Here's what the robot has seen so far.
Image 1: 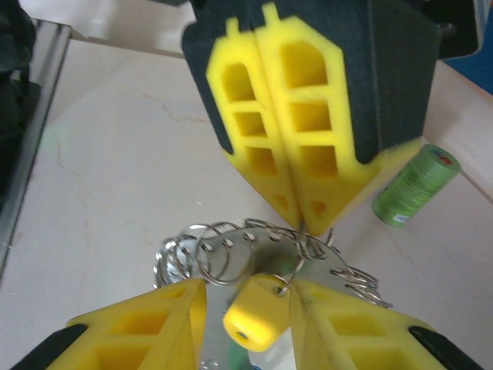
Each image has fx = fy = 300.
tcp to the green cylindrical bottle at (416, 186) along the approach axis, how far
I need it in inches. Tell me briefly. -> Roughly 10.1 inches.
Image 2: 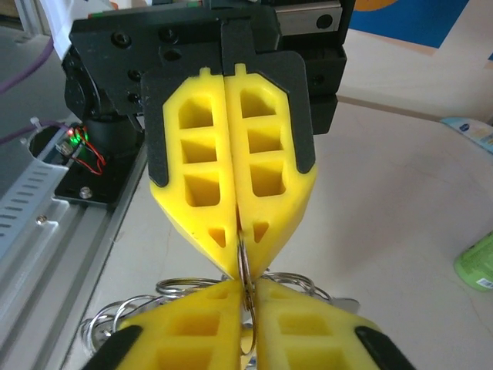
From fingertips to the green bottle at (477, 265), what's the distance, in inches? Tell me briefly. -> 14.7 inches away.
